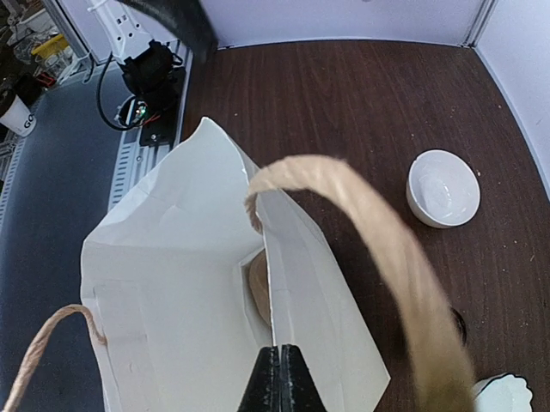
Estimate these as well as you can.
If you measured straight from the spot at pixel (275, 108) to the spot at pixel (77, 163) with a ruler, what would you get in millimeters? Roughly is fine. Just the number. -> 409
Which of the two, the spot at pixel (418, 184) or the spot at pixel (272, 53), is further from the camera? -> spot at pixel (272, 53)
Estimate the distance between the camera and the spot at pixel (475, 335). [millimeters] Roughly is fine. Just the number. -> 339
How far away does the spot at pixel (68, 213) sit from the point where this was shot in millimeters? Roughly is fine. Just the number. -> 447
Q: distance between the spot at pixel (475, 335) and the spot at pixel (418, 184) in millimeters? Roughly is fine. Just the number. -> 250
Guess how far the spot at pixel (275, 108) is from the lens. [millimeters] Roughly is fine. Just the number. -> 503
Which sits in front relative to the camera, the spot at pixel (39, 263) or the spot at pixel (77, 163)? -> spot at pixel (39, 263)
